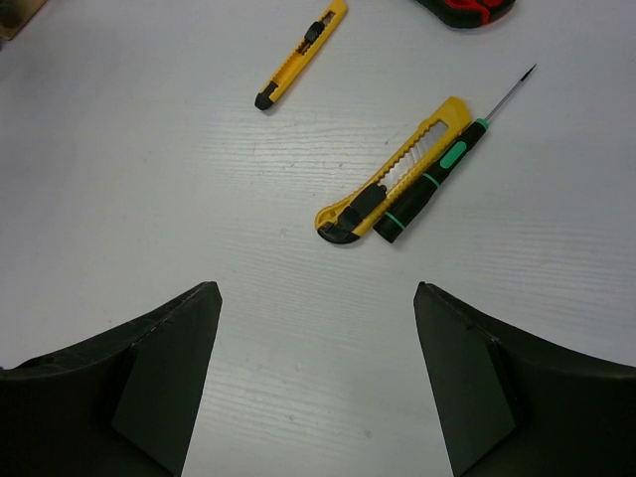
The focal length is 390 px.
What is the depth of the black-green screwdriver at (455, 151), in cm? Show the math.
Actual size: about 14.3 cm
Edges: (381, 236), (531, 67)
Size in the image = sqrt((531 - 381)^2 + (236 - 67)^2) = 226 px
Distance = focal length * actual size / size in the image = 390 * 14.3 / 226 = 24.7 cm
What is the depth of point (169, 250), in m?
0.313
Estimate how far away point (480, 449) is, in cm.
8.8
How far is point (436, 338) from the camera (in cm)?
12.0
